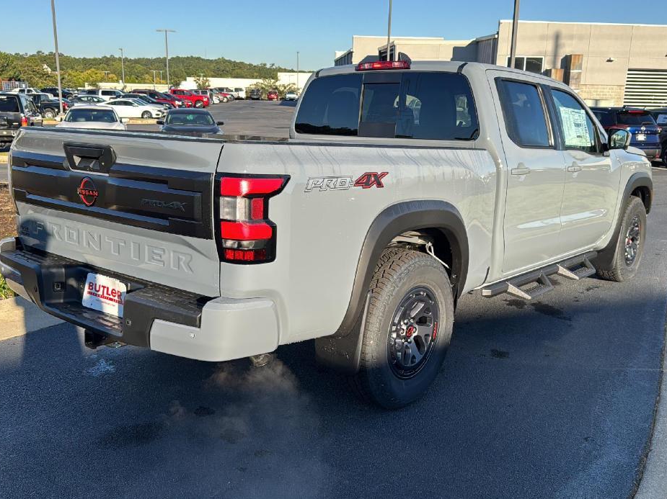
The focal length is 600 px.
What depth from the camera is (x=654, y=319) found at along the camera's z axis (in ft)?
17.4

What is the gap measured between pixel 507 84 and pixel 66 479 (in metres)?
3.71

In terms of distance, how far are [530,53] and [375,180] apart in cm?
4305

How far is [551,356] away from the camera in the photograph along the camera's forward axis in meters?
4.48

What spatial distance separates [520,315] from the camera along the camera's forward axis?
5393 millimetres

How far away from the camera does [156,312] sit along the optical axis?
9.12 ft

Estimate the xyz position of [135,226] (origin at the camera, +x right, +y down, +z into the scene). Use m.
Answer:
(-0.97, -0.11, 2.98)

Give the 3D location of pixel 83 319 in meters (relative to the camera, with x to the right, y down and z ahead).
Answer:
(-1.31, 0.37, 3.18)

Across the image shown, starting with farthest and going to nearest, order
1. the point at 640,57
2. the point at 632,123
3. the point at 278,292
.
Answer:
the point at 640,57, the point at 632,123, the point at 278,292

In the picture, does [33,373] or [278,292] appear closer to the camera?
[278,292]

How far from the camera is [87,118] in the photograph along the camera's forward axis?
16327 mm

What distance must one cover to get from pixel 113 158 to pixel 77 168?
35 cm

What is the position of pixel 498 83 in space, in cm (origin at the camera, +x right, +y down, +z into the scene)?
(117, -118, 424)

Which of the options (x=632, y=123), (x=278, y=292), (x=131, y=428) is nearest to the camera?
(x=278, y=292)

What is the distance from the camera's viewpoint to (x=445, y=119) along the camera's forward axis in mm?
4261

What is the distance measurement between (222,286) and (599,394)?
2.62m

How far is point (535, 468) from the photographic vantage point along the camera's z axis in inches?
122

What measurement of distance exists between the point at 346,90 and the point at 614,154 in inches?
107

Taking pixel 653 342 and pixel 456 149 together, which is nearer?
pixel 456 149

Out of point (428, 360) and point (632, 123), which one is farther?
point (632, 123)

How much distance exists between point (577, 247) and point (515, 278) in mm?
1103

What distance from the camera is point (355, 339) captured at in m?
3.26

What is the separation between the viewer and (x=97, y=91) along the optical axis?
5971 cm
